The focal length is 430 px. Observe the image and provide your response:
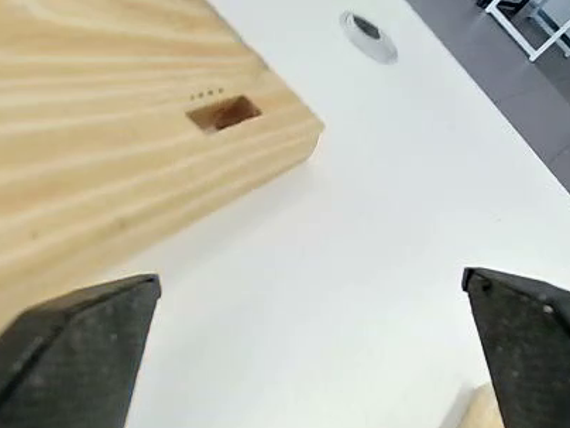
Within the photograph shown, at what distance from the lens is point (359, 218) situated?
0.231 m

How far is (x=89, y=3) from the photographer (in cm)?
19.3

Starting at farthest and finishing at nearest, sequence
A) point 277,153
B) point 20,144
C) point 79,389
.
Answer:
point 277,153 > point 20,144 > point 79,389

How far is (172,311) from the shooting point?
159mm

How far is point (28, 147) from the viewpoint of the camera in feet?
0.465

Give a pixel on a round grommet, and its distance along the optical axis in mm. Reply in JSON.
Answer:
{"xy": [363, 33], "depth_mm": 353}

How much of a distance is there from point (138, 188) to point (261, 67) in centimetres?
10.7

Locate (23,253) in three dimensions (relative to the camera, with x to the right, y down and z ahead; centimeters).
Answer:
(-7.1, 1.1, 12.4)

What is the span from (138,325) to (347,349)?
0.112 m

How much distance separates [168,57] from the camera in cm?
19.7

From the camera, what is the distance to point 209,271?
17.5cm

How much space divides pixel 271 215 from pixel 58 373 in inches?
5.67

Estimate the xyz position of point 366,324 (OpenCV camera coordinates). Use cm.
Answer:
(3.8, 5.1, 19.2)

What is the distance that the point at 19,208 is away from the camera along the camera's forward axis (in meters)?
0.130

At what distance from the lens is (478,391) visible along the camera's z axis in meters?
0.194

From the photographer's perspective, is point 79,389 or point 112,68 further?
point 112,68

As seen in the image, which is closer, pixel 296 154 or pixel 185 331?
pixel 185 331

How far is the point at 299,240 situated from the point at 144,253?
7.1cm
